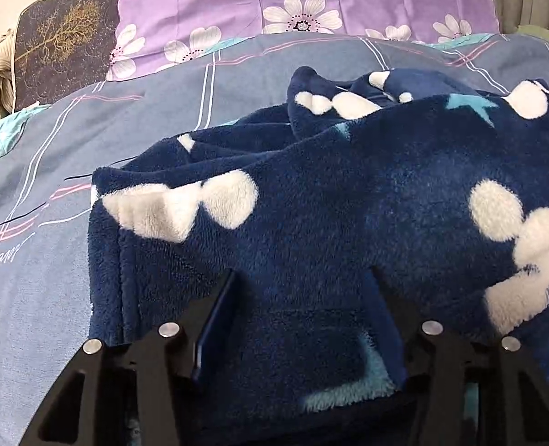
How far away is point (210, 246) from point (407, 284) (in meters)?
0.08

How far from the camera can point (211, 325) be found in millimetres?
84

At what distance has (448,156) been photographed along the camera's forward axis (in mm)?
116

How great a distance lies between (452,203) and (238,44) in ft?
2.01

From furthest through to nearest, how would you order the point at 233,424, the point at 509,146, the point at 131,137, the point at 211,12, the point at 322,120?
the point at 211,12 → the point at 131,137 → the point at 322,120 → the point at 509,146 → the point at 233,424

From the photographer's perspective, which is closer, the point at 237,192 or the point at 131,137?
the point at 237,192

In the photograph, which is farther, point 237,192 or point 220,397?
point 237,192

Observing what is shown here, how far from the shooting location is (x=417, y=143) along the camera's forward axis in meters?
0.12

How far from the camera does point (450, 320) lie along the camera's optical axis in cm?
9.0

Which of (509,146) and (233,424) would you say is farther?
(509,146)

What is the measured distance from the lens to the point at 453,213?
10.6 centimetres

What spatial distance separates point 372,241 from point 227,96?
1.195ft

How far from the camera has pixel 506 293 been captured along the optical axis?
8.7 cm

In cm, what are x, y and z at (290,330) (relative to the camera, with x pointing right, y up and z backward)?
(0.5, -3.9, -9.7)

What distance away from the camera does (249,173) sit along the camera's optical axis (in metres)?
0.13

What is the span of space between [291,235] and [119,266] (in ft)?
0.24

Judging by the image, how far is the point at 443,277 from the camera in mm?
99

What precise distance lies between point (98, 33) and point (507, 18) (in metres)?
1.73

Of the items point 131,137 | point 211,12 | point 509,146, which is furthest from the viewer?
point 211,12

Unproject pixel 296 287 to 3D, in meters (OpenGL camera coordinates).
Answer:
(0.008, -0.025, -0.107)

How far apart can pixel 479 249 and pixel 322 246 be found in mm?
71

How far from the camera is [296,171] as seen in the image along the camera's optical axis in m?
0.12

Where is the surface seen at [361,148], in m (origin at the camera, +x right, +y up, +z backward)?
(0.041, 0.035, -0.125)
